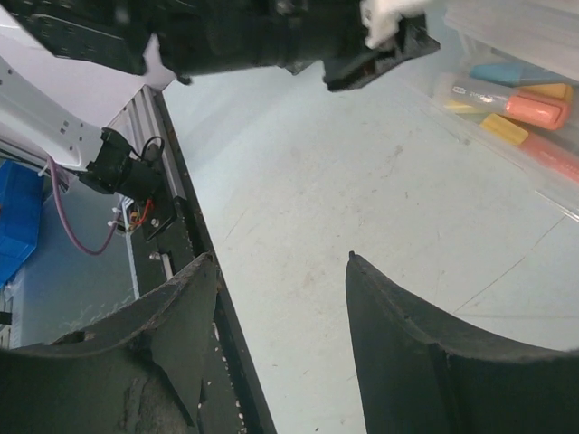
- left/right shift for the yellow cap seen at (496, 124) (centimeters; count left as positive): -19.2
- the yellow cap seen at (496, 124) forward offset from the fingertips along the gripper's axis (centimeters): 20.2
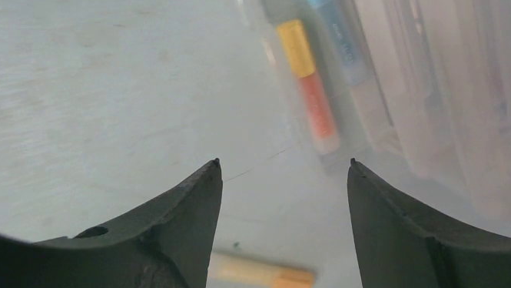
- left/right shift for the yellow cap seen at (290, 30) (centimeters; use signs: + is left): -0.4
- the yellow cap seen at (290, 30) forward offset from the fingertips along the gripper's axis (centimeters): 14.4
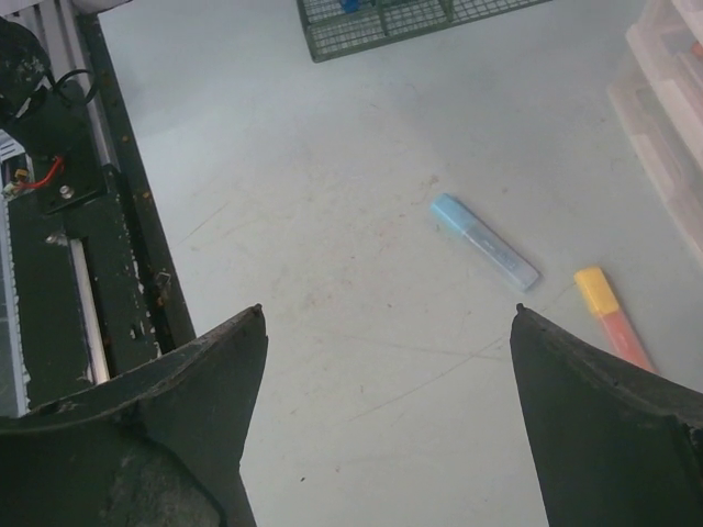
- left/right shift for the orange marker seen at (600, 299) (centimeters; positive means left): -17.1
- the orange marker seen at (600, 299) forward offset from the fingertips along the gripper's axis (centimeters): 13.8
